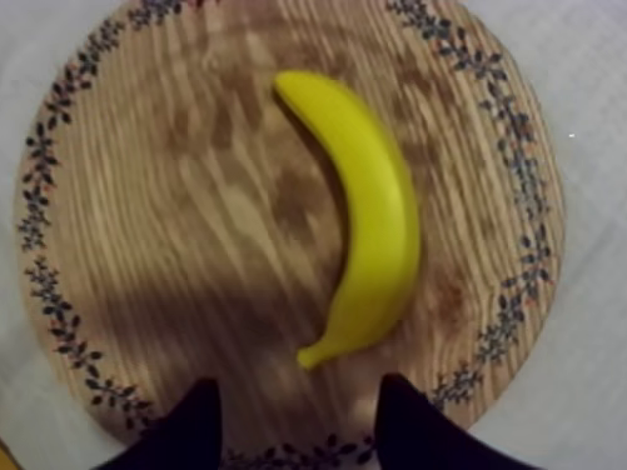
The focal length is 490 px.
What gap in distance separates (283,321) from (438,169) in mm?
120

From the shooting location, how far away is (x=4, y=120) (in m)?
0.281

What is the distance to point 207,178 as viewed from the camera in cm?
26.8

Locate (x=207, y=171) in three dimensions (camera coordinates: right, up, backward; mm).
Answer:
(-60, 36, -268)

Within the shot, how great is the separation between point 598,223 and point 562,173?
0.038 metres

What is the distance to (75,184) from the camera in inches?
10.75

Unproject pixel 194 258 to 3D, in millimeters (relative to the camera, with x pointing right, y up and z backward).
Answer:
(-67, -13, -267)

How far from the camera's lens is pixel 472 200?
255mm

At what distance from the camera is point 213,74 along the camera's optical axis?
27.1 centimetres

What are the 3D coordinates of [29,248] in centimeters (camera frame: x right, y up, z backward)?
(-18.3, -0.8, -27.4)

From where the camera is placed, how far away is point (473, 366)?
249 mm

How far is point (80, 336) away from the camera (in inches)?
10.64

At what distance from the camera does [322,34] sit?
26.6 centimetres

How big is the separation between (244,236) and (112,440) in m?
0.161

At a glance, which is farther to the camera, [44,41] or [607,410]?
[44,41]

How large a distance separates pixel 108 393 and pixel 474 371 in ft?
0.710

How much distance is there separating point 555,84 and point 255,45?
18.1cm

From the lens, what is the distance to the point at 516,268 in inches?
9.81

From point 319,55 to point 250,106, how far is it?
50 millimetres
